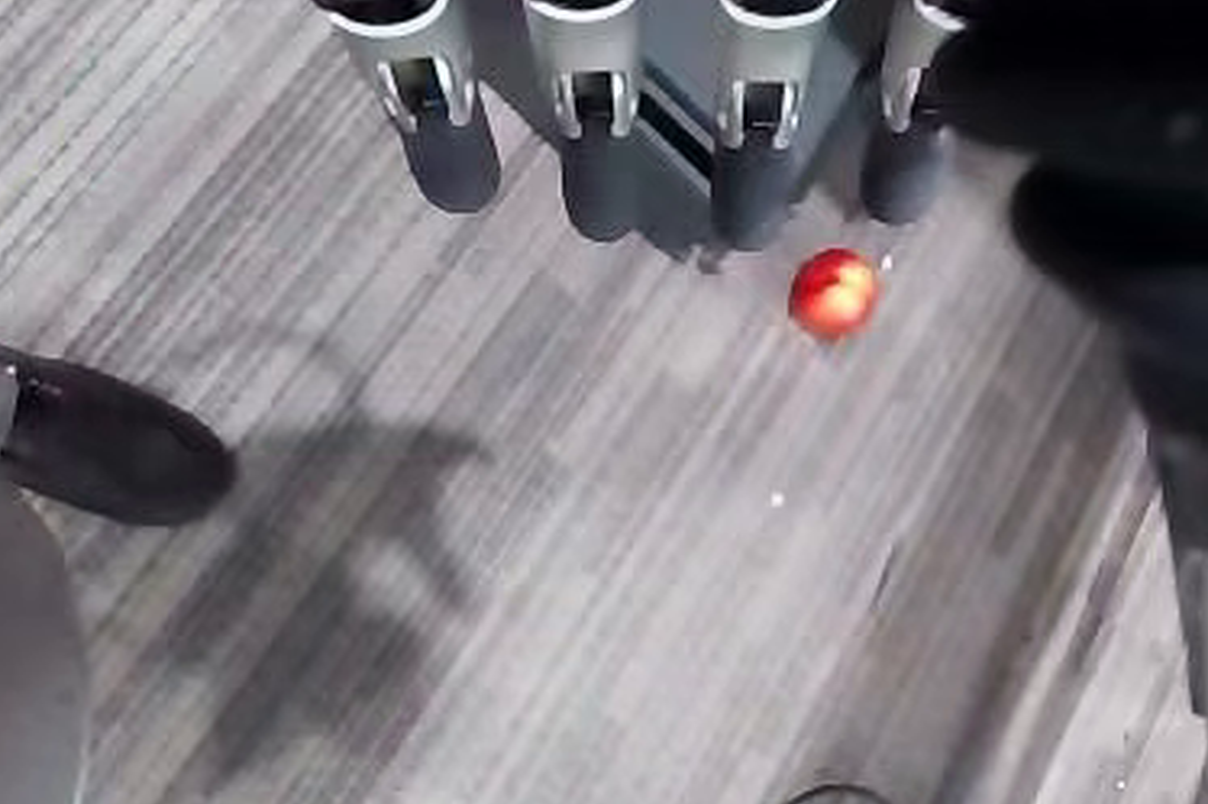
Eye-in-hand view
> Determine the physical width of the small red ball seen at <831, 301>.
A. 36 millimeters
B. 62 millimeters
B. 62 millimeters
